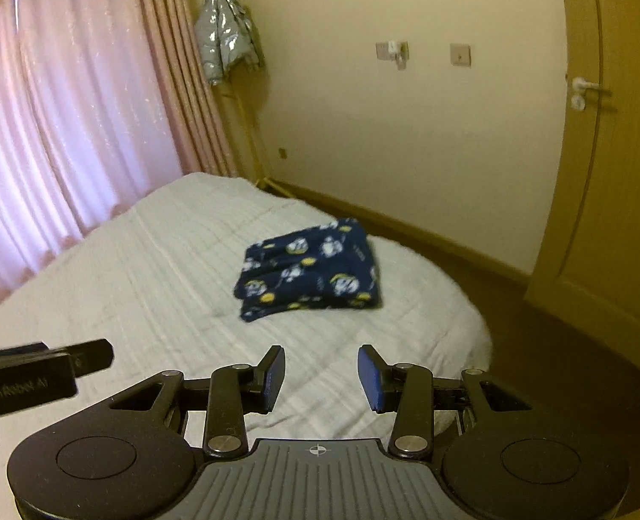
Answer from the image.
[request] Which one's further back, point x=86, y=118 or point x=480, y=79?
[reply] point x=86, y=118
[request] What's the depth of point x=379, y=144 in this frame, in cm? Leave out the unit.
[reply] 165
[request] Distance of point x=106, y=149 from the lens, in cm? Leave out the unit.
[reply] 151
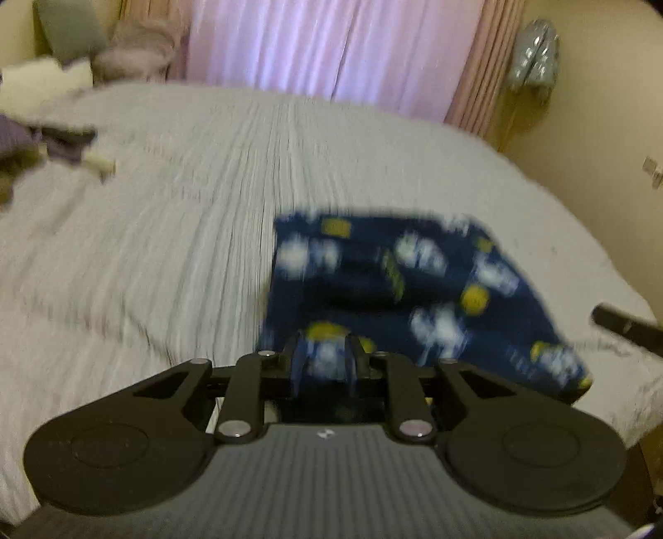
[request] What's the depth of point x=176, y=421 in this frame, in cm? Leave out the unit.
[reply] 6
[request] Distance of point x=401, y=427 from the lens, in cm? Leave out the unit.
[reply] 6
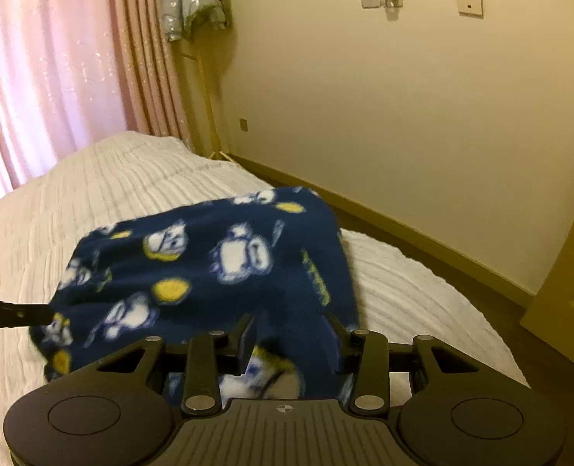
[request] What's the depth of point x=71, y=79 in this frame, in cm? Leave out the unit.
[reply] 106
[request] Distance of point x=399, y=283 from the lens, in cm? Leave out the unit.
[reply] 28
